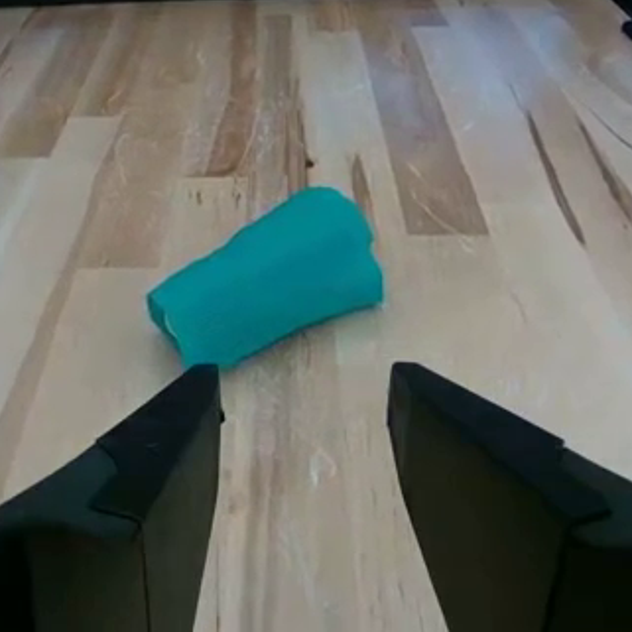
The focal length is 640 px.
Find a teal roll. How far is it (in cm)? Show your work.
Location: (292, 274)
Edge pixels: (158, 324), (370, 234)
Span in pixels = √((370 − 158)² + (324 − 234)²) = 230 px
Actual span ≈ 11.0 cm
Distance = focal length × actual span ÷ span in pixels = 640 × 11.0 ÷ 230 = 30.6 cm
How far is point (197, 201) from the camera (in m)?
0.401
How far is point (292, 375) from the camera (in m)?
0.296
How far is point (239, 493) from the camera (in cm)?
25.4
